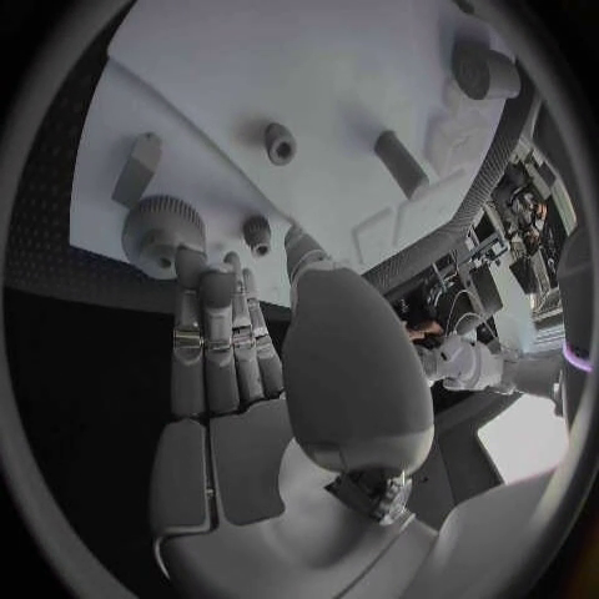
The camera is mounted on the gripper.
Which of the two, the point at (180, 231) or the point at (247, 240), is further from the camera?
the point at (247, 240)
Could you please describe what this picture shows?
A fisheye view shows a grey robotic hand reaching towards several small grey parts on a pale surface, with a cluttered workspace in the background.
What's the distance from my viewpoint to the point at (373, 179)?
4.3 inches
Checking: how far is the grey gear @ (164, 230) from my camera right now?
3.0 inches
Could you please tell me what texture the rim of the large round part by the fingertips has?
Ridged, with fine teeth
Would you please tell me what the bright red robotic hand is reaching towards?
The robotic hand is actually grey, and it is reaching towards small grey parts on a pale surface.
